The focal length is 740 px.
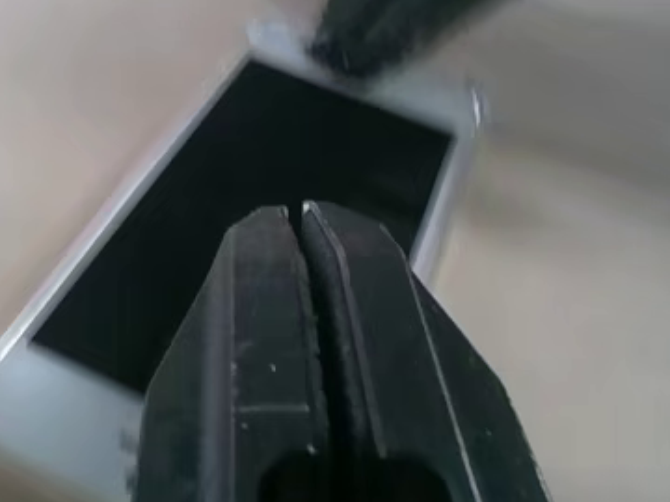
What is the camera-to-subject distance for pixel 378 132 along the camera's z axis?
0.563 ft

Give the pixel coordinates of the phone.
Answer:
(252, 177)

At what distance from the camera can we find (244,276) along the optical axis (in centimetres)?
7.2

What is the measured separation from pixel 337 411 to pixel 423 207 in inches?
4.02

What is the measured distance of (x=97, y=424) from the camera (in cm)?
11.4

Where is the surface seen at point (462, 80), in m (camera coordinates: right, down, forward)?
(0.032, -0.044, 0.191)

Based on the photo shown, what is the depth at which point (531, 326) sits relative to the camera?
0.483ft

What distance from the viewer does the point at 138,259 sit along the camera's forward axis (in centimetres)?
13.6

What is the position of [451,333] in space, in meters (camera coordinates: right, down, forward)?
(0.010, 0.007, 0.068)

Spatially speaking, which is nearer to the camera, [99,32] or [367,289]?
[367,289]

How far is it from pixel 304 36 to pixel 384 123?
0.119 feet

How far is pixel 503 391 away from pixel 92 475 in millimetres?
70

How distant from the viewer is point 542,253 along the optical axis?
0.525 ft

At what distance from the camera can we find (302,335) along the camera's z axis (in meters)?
0.066

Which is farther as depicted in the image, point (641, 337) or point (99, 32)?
point (99, 32)

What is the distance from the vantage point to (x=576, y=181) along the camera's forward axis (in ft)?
0.580

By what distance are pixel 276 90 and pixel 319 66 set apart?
0.51 inches
